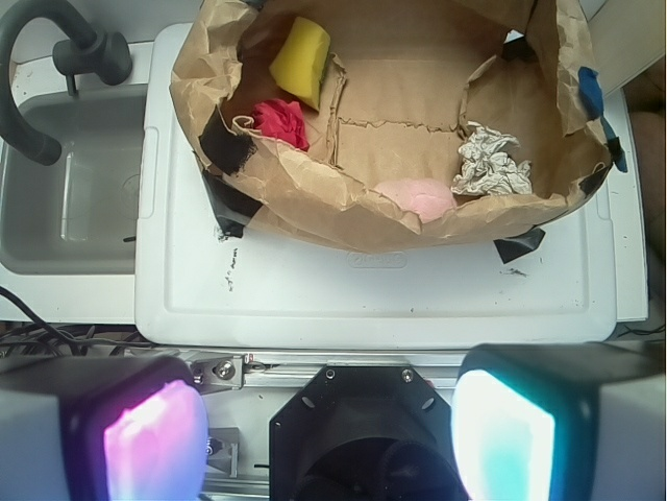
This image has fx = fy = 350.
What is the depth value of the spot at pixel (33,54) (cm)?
The spot at pixel (33,54) sits about 33.5cm away.
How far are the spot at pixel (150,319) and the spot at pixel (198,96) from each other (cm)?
Somewhere around 19.1cm.
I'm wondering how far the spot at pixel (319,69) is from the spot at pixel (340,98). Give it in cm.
Around 3.4cm.
